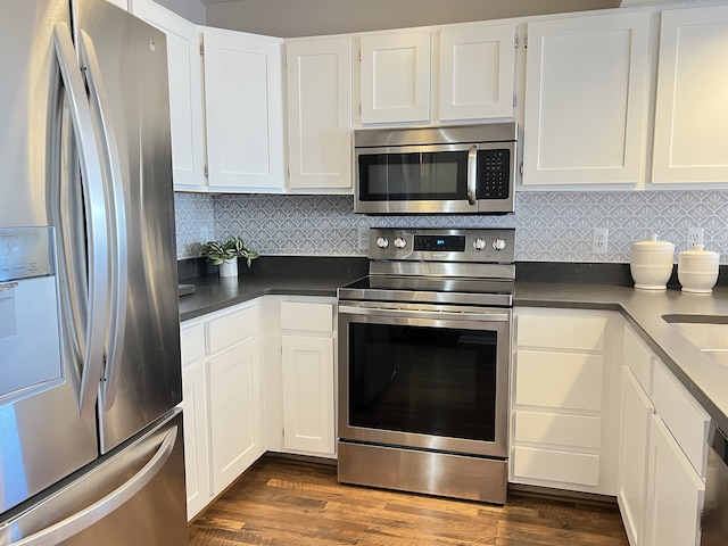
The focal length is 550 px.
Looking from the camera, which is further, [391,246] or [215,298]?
[391,246]

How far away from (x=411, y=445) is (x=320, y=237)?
1.24 metres

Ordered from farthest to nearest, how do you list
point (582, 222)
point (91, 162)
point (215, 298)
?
point (582, 222) > point (215, 298) > point (91, 162)

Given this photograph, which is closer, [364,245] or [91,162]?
[91,162]

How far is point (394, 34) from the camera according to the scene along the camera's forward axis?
99.0 inches

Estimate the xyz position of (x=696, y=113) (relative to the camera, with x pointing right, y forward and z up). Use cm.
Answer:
(136, 225, 66)

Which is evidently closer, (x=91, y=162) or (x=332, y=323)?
(x=91, y=162)

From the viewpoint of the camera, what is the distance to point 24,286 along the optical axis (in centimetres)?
108

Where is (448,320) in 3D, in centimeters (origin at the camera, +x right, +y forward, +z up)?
(36, 231, -20)

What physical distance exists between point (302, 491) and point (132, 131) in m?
1.77

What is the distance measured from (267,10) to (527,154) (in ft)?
5.58

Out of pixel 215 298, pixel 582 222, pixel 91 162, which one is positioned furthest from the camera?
pixel 582 222

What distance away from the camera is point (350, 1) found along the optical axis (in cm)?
293

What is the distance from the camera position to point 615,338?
2168mm

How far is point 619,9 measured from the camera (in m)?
2.28

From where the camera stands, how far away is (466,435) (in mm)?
2375

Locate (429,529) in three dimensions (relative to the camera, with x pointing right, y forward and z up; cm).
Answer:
(26, 219, -103)

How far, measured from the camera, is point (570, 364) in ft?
7.39

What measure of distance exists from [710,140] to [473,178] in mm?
961

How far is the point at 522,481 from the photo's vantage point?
239 centimetres

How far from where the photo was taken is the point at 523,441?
2.35m

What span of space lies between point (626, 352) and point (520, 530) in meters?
0.82

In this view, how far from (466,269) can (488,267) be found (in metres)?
0.11
